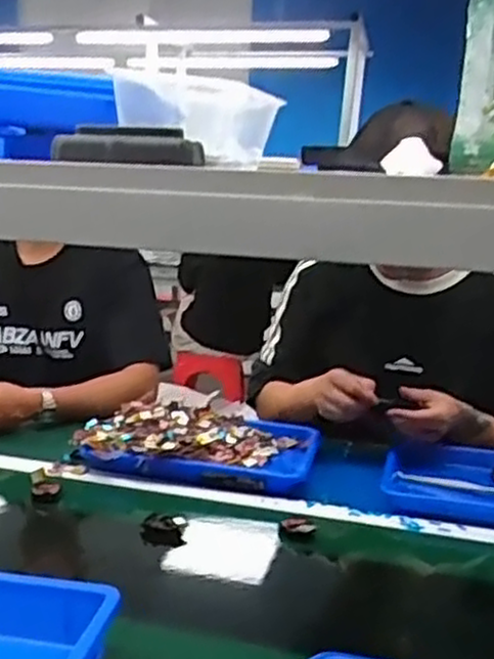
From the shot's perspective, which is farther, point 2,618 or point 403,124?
point 403,124

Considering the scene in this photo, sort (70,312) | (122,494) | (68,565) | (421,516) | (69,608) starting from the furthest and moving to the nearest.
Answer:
(68,565), (70,312), (122,494), (421,516), (69,608)

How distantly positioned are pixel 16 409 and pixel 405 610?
661 millimetres

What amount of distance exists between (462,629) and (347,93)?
6.712 ft

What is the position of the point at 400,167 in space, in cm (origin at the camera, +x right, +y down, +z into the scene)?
(14.1, -14.7, 76.0)

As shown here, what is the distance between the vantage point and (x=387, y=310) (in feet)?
3.78

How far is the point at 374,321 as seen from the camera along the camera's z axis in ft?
3.81

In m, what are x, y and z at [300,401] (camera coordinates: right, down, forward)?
(0.076, 0.105, 1.119)

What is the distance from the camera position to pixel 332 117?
280.3 centimetres

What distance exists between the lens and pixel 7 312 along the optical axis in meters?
1.39

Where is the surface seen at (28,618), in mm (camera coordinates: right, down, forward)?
(-190, 250, 641)

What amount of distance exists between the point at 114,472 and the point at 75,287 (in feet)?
1.46

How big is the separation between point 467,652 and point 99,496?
1.903 feet

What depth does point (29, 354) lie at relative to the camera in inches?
54.39

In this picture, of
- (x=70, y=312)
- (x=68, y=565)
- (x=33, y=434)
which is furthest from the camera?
(x=68, y=565)

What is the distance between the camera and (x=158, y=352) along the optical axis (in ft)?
4.49

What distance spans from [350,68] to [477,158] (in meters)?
2.13

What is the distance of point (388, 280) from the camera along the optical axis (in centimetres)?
114.5

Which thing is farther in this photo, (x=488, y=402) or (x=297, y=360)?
(x=297, y=360)

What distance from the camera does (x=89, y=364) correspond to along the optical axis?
4.430ft

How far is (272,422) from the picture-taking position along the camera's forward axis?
115.8 centimetres

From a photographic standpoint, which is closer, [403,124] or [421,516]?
[421,516]

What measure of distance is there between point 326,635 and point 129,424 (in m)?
0.47
